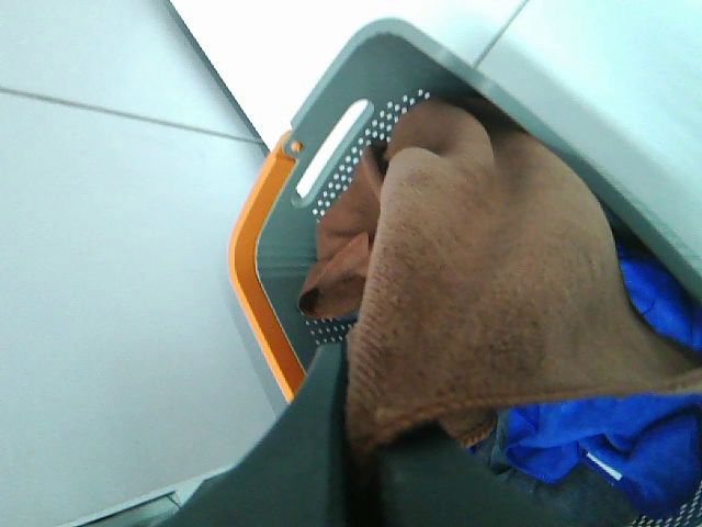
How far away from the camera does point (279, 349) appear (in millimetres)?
453

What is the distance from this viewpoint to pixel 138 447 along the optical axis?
423 millimetres

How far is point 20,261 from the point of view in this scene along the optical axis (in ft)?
1.44

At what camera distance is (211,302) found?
21.96 inches

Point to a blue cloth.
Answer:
(592, 439)

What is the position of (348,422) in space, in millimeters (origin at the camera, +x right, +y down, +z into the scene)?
(0, 29, 87)

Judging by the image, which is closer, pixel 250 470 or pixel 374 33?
pixel 250 470

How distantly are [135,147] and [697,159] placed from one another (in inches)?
21.29

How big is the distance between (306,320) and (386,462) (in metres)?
0.43

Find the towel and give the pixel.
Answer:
[483, 275]

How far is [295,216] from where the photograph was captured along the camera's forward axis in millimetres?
510

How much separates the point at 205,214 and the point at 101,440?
0.28 metres

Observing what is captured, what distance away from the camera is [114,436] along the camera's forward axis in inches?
16.32

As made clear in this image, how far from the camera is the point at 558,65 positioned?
489 mm

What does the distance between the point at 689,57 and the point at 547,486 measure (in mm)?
347

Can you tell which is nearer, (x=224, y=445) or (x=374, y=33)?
(x=374, y=33)

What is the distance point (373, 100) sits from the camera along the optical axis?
0.45 meters

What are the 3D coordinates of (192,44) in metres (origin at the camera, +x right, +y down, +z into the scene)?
(-0.234, -0.291, 0.815)

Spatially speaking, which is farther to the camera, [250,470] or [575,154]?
[575,154]
